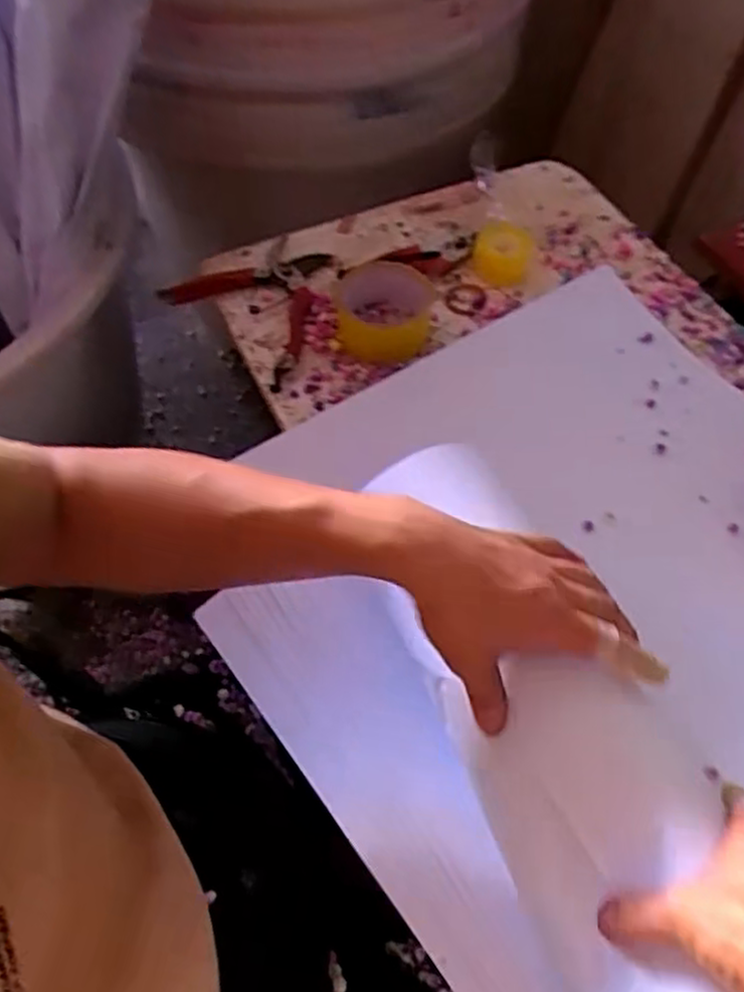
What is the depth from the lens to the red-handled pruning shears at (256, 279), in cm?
74.4
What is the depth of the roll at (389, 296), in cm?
71.8
